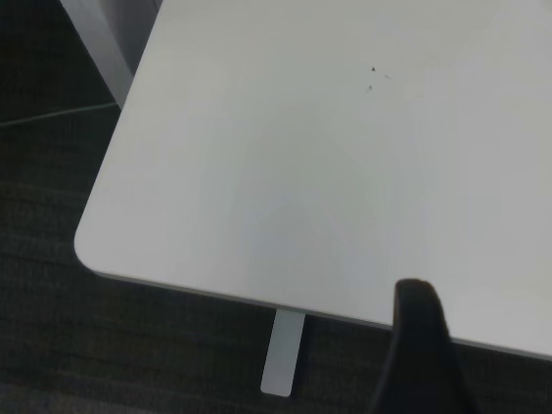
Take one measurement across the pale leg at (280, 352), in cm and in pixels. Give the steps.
Physical size ≈ 7.0 cm
Edges: (268, 350), (298, 356)
Size in pixels = √((298 − 268)² + (356 − 350)²) = 31 px
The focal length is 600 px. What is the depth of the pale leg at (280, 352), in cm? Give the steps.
Distance = focal length × physical size / size in pixels = 600 × 7.0 / 31 = 135.5 cm
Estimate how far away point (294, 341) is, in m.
1.394
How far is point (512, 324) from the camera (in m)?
0.466
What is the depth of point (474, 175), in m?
0.518
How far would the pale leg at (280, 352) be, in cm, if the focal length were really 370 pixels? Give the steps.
Distance = focal length × physical size / size in pixels = 370 × 7.0 / 31 = 83.5 cm
